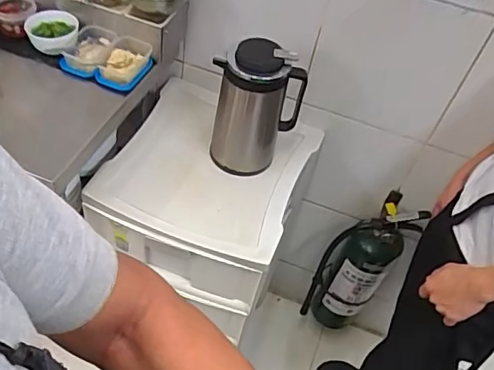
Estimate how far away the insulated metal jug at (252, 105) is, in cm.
105.1
